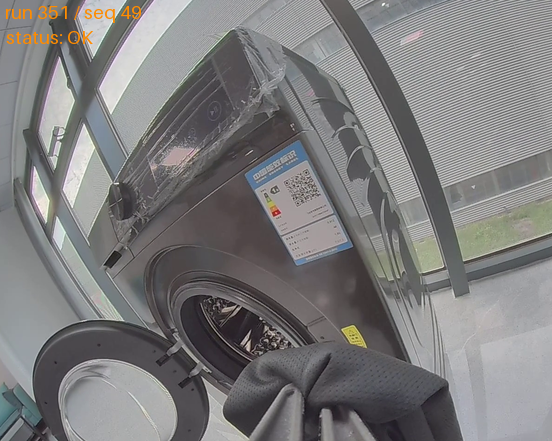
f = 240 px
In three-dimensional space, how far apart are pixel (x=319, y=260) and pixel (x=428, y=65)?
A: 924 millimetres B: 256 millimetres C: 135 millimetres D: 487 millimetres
A: 924 millimetres
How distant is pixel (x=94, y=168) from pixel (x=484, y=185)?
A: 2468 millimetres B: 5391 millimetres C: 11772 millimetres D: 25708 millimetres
A: 2468 millimetres
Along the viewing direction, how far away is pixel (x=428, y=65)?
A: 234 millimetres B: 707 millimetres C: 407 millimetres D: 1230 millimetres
B: 707 millimetres
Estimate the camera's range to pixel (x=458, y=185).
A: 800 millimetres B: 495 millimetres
A: 800 millimetres
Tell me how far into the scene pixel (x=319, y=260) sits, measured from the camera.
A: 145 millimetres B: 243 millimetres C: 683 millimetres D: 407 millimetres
B: 243 millimetres
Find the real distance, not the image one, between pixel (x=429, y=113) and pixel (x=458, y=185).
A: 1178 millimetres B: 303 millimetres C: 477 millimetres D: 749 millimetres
B: 303 millimetres
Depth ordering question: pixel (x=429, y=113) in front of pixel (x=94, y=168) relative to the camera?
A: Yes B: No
A: Yes
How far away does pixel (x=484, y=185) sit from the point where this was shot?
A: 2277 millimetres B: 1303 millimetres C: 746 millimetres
C: 746 millimetres
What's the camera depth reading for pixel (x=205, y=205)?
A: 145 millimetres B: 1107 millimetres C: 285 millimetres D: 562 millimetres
C: 285 millimetres
